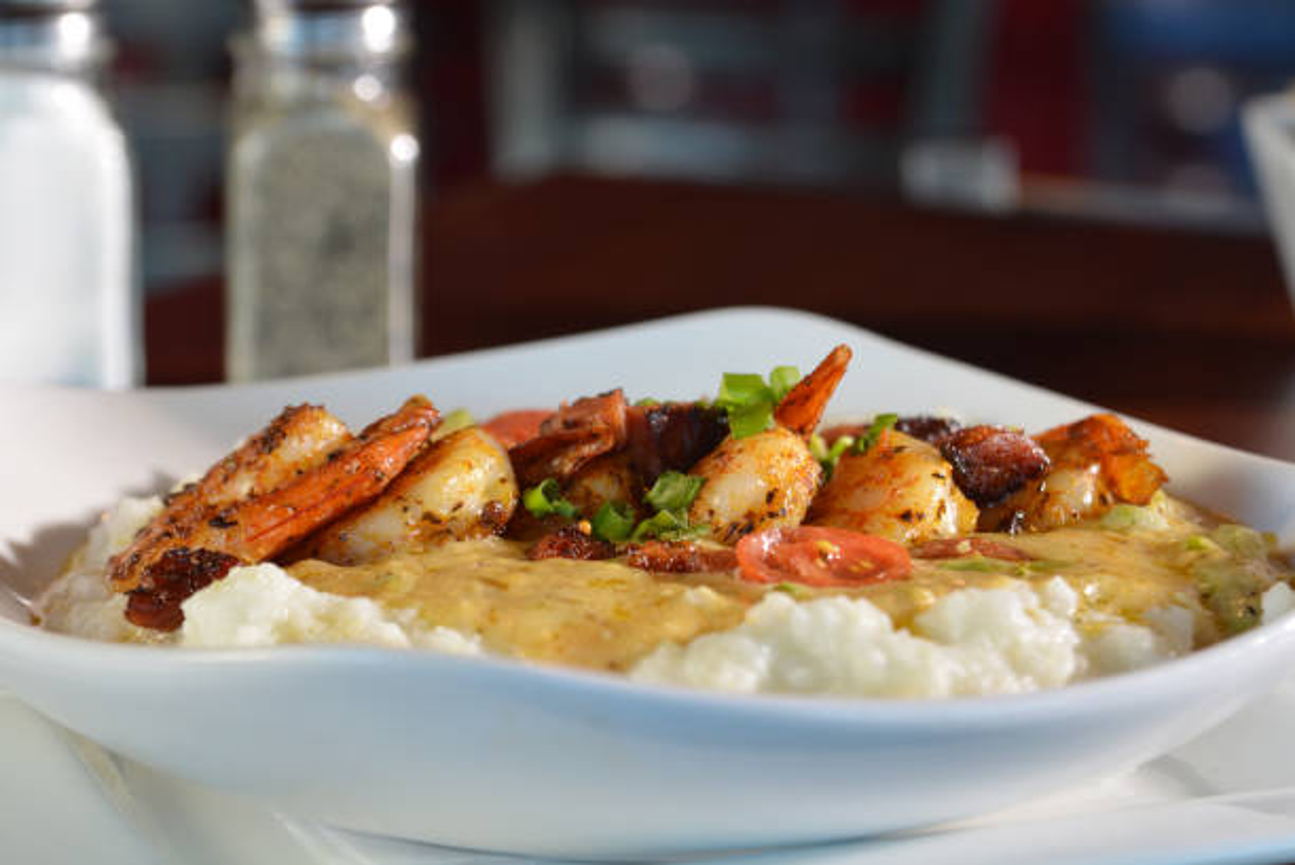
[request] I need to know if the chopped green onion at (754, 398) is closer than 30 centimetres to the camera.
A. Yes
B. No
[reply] B.
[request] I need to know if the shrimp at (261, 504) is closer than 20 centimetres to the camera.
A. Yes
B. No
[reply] B.
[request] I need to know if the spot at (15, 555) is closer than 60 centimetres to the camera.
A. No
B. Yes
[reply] B.
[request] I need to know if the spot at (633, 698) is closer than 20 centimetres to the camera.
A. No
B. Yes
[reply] A.
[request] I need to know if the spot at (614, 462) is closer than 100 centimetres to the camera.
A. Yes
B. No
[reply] A.
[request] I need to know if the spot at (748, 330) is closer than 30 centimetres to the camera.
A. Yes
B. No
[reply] B.
